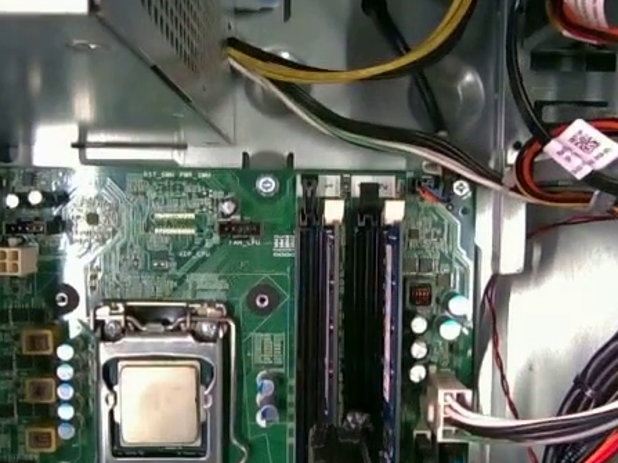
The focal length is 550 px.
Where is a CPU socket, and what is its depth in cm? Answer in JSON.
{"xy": [159, 350], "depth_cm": 20.1}
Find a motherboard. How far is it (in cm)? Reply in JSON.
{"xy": [98, 342], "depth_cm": 20.1}
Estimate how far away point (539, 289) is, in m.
0.224
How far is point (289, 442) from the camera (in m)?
0.210
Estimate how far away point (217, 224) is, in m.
0.205
